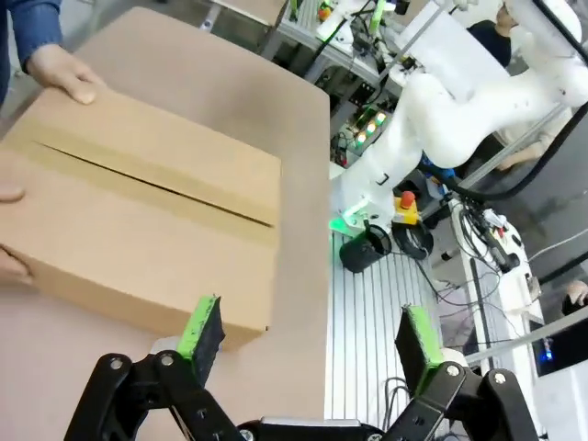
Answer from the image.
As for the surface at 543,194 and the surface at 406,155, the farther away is the surface at 543,194.
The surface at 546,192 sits 211 cm from the camera.
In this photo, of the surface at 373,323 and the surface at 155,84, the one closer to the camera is the surface at 155,84.
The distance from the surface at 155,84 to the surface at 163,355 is 61 cm.
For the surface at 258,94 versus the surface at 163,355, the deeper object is the surface at 258,94.
